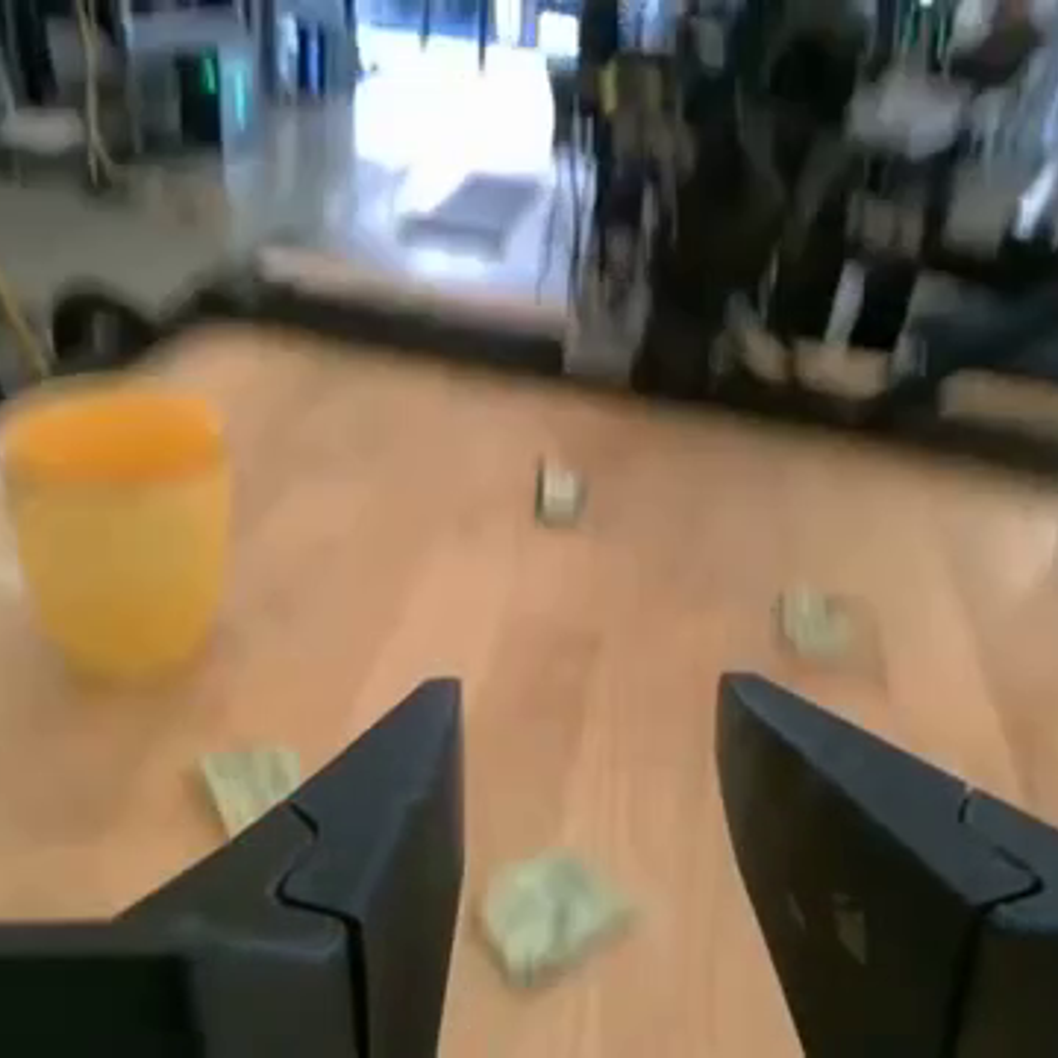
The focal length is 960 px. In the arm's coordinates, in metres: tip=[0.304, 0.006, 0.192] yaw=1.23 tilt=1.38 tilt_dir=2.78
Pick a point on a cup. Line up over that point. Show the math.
Cup: pixel (124, 548)
Spot straight below the gripper: below the image
Error right in the image ≈ -0.133 m
Error up in the image ≈ 0.213 m
Image right, in the arm's axes = (cos(yaw), sin(yaw)) = (cos(1.23), sin(1.23)) = (0.334, 0.942)
Image up, in the arm's axes = (-sin(yaw), cos(yaw)) = (-0.942, 0.334)
Move = error right × image right + error up × image up = -0.133 × (0.334, 0.942) + 0.213 × (-0.942, 0.334) = (-0.245, -0.054) m
New position = tip + move = (0.304, 0.006) + (-0.245, -0.054) = (0.059, -0.048) m
Distance to move = √((-0.245)² + (-0.054)²) = 0.251 m
Lined up before moving (within 0.02 m)? 0.251 ≥ 0.02, so no
